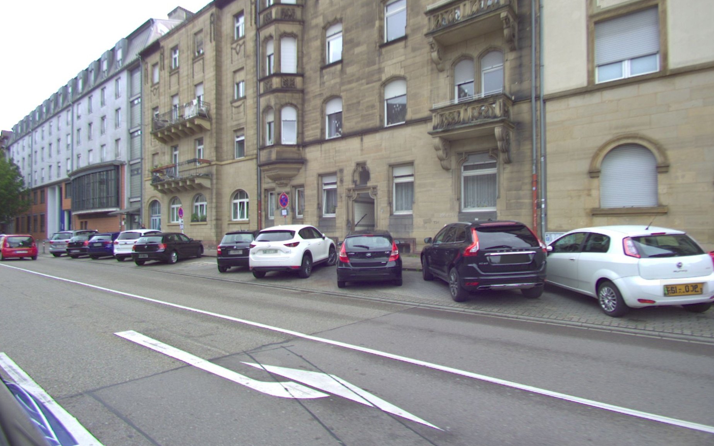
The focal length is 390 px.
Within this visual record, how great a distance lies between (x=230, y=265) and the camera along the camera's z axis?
1356 cm

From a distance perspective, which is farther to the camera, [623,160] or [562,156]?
[562,156]

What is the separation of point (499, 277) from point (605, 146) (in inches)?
286

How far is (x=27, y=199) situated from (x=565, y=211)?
70.4 m

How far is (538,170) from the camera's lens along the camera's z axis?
13.0 m

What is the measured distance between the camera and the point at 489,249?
297 inches

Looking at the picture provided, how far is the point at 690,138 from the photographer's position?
10663mm

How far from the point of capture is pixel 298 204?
20.8m

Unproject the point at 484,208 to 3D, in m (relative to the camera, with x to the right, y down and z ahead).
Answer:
(4.69, -0.50, 14.34)

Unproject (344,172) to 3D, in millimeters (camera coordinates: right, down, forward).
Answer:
(-618, -2304, 18130)

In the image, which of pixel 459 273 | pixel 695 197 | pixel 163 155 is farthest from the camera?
pixel 163 155

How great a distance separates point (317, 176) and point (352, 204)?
2.53 m

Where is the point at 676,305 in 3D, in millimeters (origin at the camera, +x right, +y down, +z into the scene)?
(5024, 1254, 6212)

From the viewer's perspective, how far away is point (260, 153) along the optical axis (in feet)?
67.0

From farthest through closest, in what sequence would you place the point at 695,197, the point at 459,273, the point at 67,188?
1. the point at 67,188
2. the point at 695,197
3. the point at 459,273

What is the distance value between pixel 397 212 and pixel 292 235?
19.9 ft

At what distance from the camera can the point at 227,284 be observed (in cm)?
1182

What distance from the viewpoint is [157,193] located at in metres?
27.9

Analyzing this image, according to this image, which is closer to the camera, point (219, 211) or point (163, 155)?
point (219, 211)

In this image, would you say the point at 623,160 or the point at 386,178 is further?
the point at 386,178

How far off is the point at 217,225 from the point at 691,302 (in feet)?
75.1

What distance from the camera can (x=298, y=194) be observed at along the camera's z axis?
20850mm

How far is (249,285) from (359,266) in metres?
3.84
